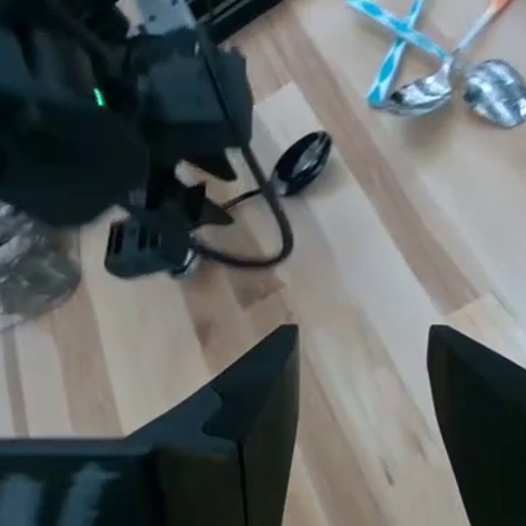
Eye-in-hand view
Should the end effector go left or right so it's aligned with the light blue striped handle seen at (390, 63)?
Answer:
right
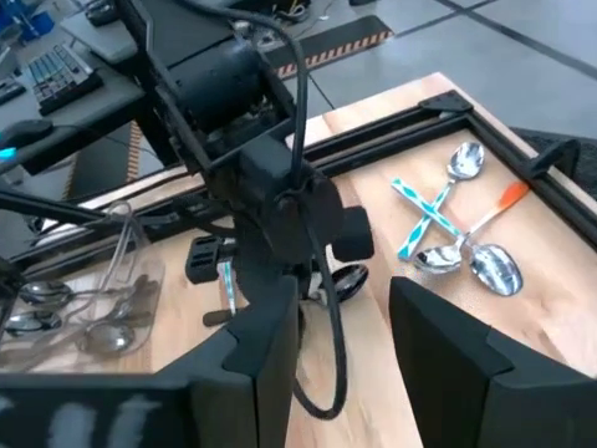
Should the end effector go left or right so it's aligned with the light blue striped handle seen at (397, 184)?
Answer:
right
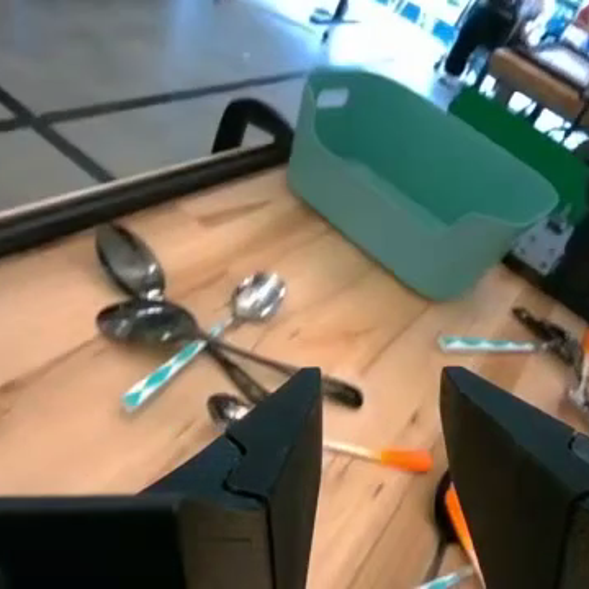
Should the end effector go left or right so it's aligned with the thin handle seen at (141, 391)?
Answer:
left
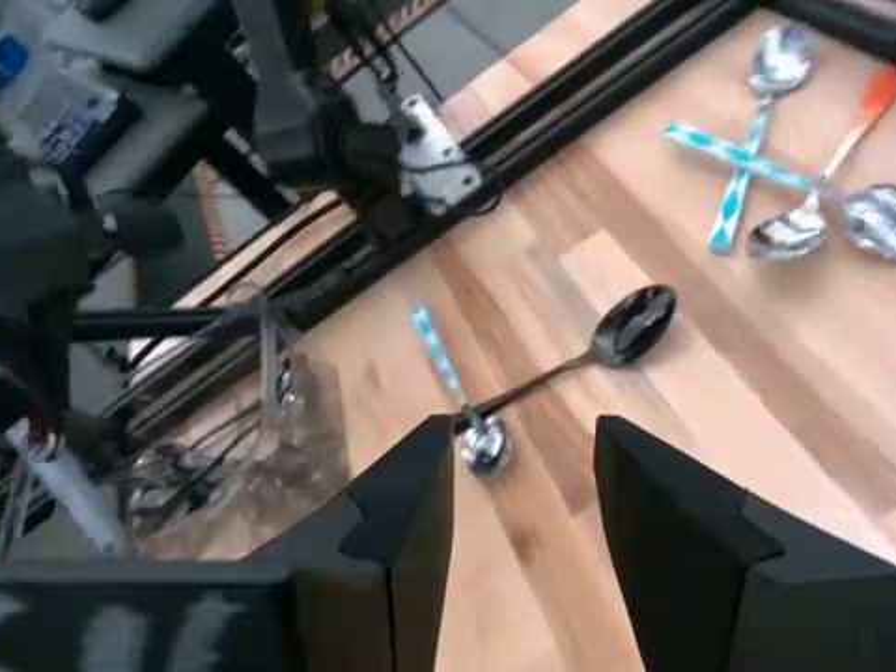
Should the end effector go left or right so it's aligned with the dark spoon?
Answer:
right
